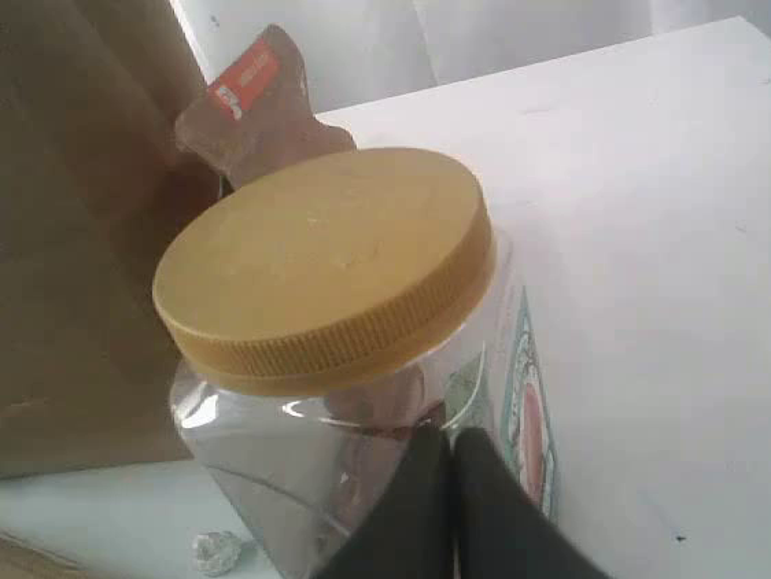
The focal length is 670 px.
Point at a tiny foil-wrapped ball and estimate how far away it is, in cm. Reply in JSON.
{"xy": [214, 553], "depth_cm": 31.5}
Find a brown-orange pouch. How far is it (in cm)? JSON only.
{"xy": [254, 103], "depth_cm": 26.9}
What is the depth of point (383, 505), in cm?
8.8
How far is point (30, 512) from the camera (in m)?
0.357
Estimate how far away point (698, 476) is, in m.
0.306
